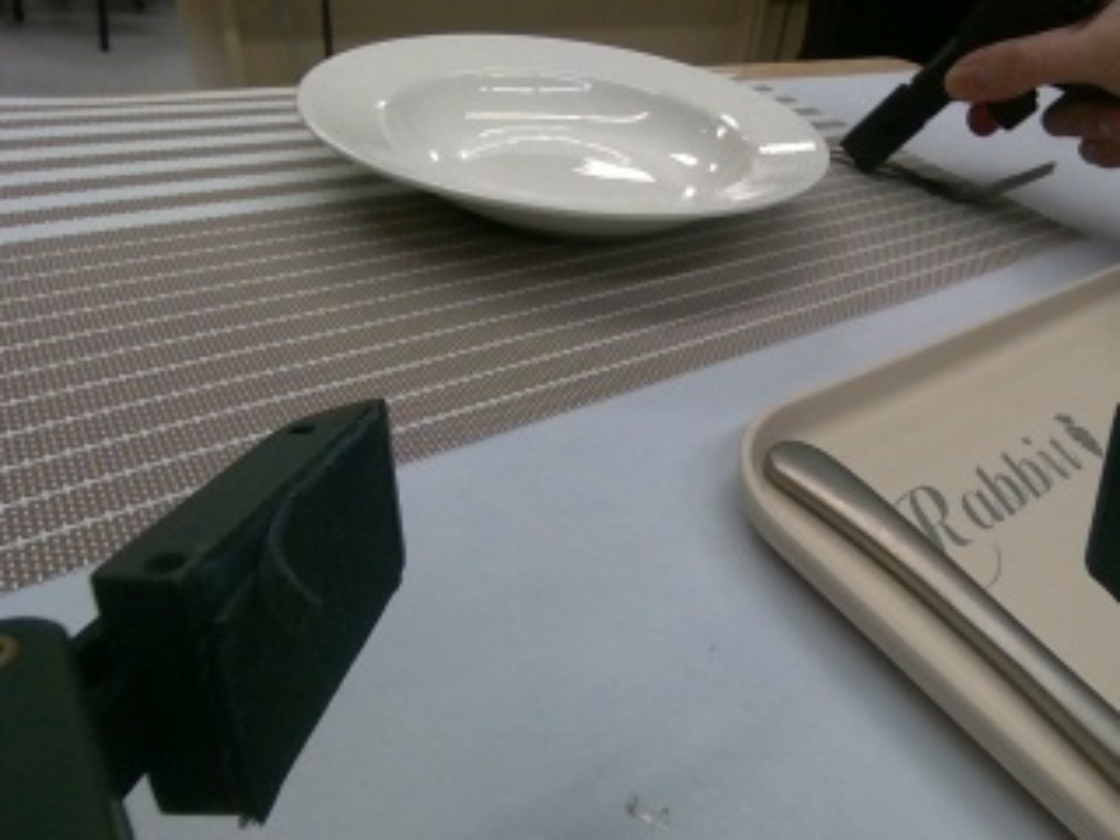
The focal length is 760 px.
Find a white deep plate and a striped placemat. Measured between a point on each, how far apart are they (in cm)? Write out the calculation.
White deep plate: at (579, 138), depth ≈ 36.2 cm
Striped placemat: at (194, 288), depth ≈ 23.4 cm
Offset in the image plane ≈ 14.1 cm
Depth offset = 36.2 − 23.4 = 12.8 cm
Distance = √(offset in the image plane² + depth offset²) = √(14.1² + 12.8²) = 19.0 cm
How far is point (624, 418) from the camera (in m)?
0.22
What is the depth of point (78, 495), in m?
0.17
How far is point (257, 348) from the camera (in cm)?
21.6
